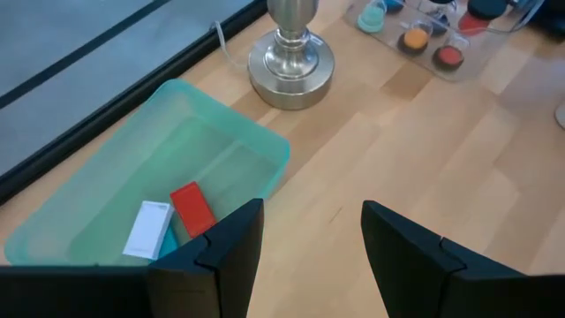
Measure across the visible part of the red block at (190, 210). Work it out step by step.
True size ≈ 3.6 cm
Endpoints: (179, 216), (206, 202)
Apparent size = √((206 - 179)² + (216 - 202)²) = 30 px
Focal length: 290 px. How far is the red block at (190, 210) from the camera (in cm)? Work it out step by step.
Distance = focal length · true size / apparent size = 290 · 3.6 / 30 = 34.8 cm
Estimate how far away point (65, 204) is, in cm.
31.4
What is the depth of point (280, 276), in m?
0.330
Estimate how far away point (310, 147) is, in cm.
39.8
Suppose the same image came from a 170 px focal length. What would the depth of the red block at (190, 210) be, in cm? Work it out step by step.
Distance = focal length · true size / apparent size = 170 · 3.6 / 30 = 20.4 cm
